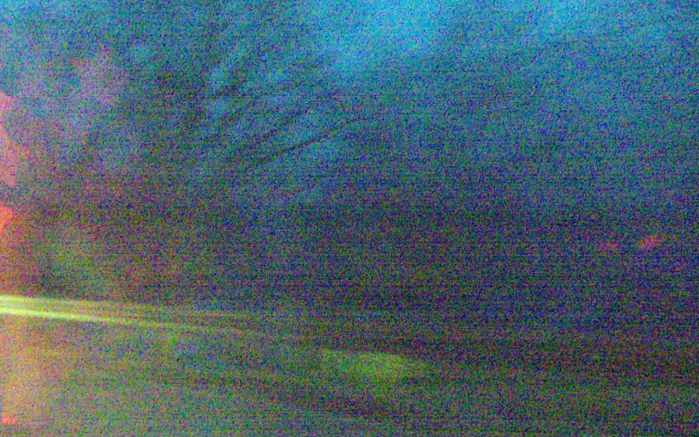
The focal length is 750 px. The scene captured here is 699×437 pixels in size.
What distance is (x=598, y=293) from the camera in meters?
21.0

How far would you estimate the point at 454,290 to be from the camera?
2122 centimetres

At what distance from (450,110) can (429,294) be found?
6.43m

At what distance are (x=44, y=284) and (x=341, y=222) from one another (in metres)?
21.9

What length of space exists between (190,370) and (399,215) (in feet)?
37.5

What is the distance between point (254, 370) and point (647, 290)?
47.0 m

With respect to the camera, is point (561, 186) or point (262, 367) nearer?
point (561, 186)

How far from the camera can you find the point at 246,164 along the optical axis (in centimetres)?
2928

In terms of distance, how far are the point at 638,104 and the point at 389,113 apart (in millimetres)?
7773

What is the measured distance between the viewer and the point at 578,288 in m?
21.1

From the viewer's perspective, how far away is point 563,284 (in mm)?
21454

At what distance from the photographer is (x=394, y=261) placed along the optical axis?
23.7m

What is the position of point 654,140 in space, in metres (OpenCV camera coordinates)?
(8.09, -2.02, 20.18)

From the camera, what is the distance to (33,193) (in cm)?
3897

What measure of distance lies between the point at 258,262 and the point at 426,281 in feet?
37.7

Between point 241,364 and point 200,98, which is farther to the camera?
point 200,98

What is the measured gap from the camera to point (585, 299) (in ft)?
70.6

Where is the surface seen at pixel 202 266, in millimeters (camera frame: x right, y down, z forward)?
(-5827, 1857, 29309)

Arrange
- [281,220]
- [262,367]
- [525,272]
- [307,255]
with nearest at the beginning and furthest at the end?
[525,272], [307,255], [262,367], [281,220]

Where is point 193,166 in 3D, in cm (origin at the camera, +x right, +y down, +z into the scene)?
(-627, -200, 2980)

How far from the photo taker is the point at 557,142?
1024 inches

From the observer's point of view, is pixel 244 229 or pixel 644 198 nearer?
pixel 644 198

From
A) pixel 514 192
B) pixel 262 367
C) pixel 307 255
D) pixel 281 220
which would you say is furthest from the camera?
pixel 281 220
